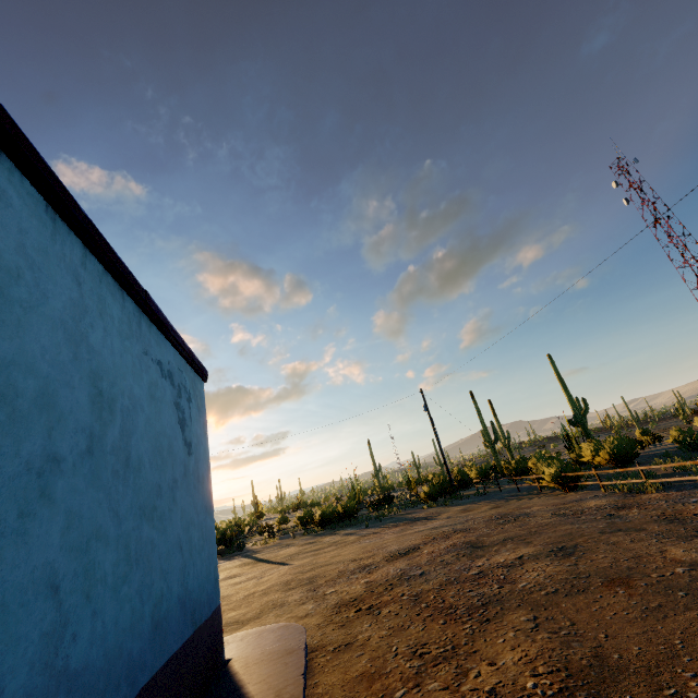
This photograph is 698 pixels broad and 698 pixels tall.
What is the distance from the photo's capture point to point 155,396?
4.66 metres

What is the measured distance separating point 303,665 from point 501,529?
802cm

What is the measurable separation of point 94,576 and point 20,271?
7.95 ft

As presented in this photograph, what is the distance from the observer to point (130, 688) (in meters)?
2.99

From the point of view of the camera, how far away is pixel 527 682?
3.22 meters

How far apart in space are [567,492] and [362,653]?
52.8 ft

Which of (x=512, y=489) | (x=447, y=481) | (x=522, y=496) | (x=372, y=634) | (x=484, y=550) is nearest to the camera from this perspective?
(x=372, y=634)

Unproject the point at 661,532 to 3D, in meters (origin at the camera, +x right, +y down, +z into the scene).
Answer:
(6.06, 3.56, 6.77)

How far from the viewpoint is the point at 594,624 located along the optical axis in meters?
3.95

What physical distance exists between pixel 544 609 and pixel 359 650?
2.57m

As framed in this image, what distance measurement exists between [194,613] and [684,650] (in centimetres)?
539

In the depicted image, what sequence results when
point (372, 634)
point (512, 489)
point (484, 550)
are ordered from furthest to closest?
1. point (512, 489)
2. point (484, 550)
3. point (372, 634)

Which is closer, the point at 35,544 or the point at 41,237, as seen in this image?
the point at 35,544

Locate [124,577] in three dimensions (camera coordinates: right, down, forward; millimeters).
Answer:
(-2056, 2096, 3201)

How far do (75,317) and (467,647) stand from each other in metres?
5.56

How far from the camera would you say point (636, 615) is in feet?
12.8

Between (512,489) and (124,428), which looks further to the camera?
(512,489)

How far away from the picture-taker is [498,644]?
4035mm

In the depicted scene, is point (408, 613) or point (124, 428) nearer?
point (124, 428)

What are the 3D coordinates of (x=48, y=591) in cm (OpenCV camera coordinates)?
(-198, 160, 229)

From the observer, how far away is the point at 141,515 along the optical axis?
12.2 ft

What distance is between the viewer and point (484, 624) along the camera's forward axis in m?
4.65

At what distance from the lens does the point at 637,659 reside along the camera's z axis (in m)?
3.18
